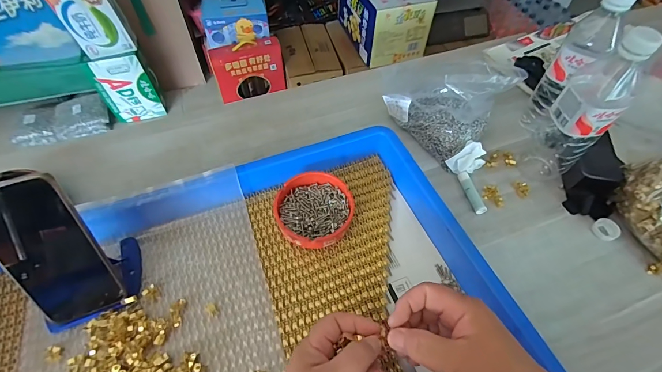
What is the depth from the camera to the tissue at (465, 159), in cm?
51.4
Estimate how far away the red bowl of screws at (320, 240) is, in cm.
43.6
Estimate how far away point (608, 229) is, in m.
0.463
